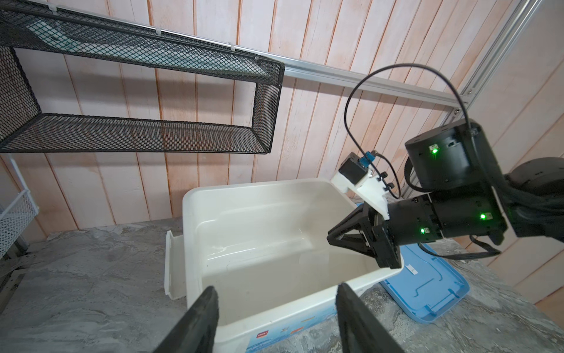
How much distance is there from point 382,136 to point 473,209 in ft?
1.586

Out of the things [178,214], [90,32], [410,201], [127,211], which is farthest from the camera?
[178,214]

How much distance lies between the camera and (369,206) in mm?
298

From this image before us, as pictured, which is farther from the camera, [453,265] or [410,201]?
[453,265]

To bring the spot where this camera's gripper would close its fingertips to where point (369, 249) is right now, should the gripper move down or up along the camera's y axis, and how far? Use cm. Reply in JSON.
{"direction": "down", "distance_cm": 4.5}

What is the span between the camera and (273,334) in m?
0.285

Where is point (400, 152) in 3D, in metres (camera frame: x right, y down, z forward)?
(0.465, -0.104, 0.736)

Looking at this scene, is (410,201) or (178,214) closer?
(410,201)

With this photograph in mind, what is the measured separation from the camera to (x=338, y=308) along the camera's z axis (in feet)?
0.302

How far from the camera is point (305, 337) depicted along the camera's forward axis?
361mm

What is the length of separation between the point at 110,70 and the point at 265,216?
374 mm

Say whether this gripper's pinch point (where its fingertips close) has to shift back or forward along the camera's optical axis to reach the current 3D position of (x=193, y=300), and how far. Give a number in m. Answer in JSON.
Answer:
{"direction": "forward", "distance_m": 0.116}

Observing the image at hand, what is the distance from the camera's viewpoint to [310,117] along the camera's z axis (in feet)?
1.711

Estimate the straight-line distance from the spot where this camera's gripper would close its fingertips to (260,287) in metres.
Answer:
0.356

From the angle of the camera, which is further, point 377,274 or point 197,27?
point 197,27

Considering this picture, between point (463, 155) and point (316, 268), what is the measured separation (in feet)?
1.172

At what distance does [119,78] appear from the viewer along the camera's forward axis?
0.338m

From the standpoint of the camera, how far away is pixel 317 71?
41.7cm

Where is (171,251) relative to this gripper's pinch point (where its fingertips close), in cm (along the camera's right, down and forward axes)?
(-14.9, 4.2, 19.0)

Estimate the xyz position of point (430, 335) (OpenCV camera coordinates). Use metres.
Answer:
(0.320, 0.297, 0.408)

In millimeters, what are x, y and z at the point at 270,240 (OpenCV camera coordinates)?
(-14, 136, 493)

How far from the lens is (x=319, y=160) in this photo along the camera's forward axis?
0.611 meters

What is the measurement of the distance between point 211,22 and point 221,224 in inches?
13.71

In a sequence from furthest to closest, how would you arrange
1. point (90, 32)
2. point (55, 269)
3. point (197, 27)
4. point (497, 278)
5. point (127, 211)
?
1. point (497, 278)
2. point (127, 211)
3. point (55, 269)
4. point (197, 27)
5. point (90, 32)

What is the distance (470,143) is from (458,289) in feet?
1.617

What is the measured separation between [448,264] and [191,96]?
773 mm

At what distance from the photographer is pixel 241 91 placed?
42.5 cm
